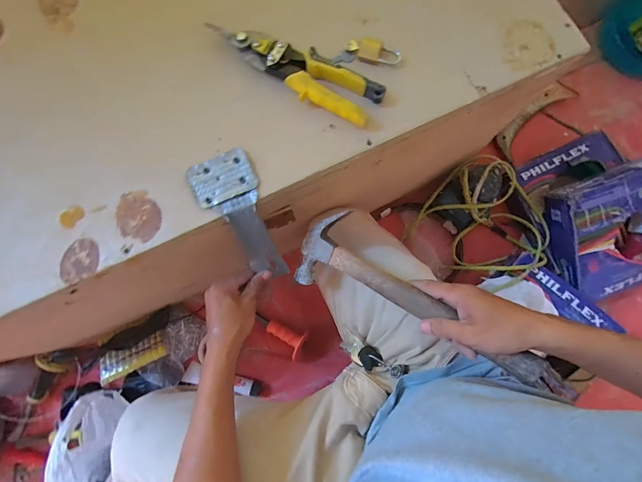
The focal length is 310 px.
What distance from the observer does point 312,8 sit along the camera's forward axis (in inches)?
23.20

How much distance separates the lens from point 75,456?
0.535m

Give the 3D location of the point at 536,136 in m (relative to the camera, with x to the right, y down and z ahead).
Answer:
(0.587, -0.284, 0.844)

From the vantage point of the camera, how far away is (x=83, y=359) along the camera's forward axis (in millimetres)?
675

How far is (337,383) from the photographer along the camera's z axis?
43.0 cm

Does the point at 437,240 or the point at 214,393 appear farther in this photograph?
the point at 437,240

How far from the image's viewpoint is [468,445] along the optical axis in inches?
9.48

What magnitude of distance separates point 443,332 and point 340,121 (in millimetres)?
285

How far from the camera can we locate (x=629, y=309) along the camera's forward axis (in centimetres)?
76.6

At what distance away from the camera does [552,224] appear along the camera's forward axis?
0.699 meters

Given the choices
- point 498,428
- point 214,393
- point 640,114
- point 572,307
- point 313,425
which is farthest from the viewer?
point 640,114

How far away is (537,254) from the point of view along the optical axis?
699mm

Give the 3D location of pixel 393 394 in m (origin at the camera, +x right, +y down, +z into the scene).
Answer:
(0.098, 0.208, 0.421)

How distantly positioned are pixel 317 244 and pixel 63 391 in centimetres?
70.7

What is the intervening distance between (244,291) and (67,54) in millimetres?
396

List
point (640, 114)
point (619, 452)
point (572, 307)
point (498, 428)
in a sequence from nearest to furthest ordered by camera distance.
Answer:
point (619, 452) < point (498, 428) < point (572, 307) < point (640, 114)

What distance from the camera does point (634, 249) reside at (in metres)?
0.718

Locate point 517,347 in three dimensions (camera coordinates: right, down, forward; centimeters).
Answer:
(20.1, 10.8, 31.6)

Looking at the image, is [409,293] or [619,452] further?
[409,293]

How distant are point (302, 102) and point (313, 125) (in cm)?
3.1

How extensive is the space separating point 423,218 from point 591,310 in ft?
1.302

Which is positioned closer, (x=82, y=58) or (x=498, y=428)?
(x=498, y=428)
